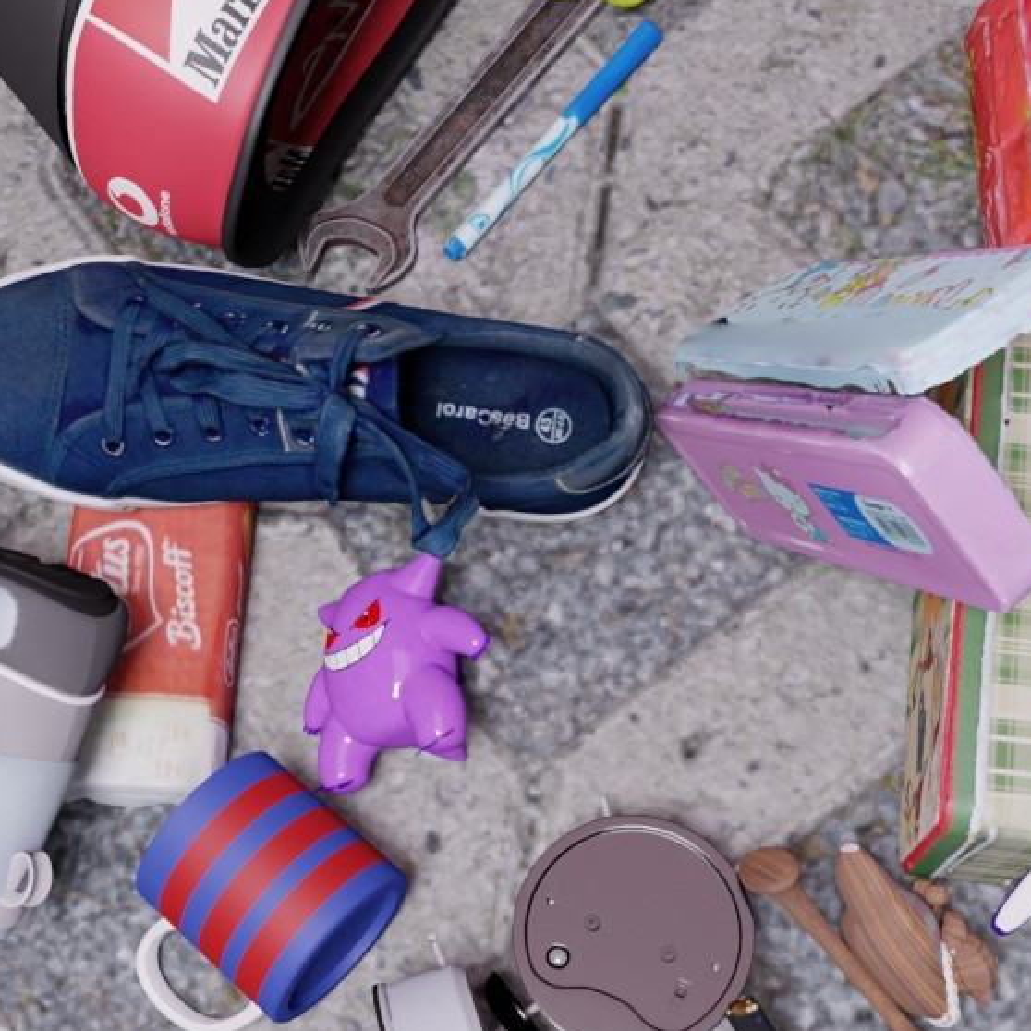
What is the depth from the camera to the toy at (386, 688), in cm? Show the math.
Opposite edges: (362, 579), (362, 788)
Real span across the view ≈ 8.4 cm
Span in pixels = 788 - 579 = 209 px
Focal length ≈ 1700 px
Distance = focal length × real span / span in pixels = 1700 × 8.4 / 209 = 68.3 cm
